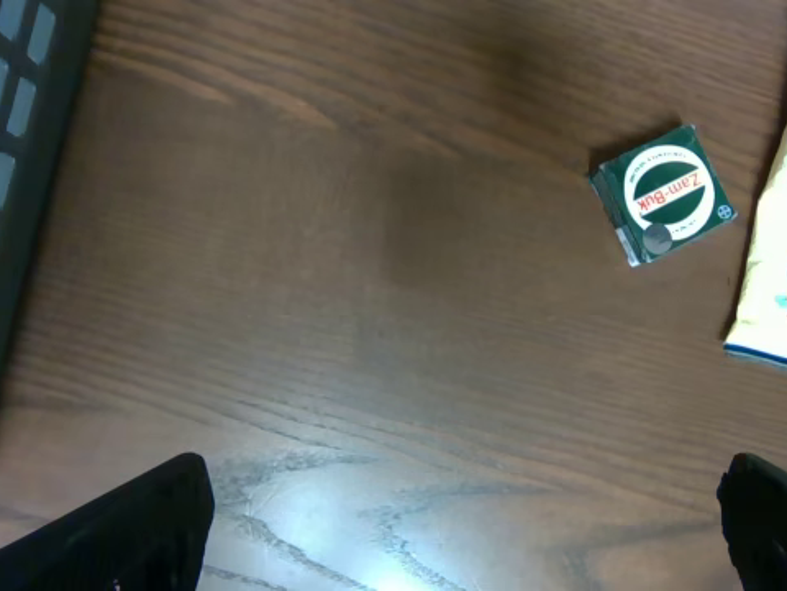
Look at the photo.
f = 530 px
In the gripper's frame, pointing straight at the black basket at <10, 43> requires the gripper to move up.
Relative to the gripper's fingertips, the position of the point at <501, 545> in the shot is lower.
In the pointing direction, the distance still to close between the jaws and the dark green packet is 0.228 m.
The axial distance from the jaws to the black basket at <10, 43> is 0.182 m.
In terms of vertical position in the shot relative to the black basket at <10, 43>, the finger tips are further down.
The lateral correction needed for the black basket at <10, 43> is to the left.
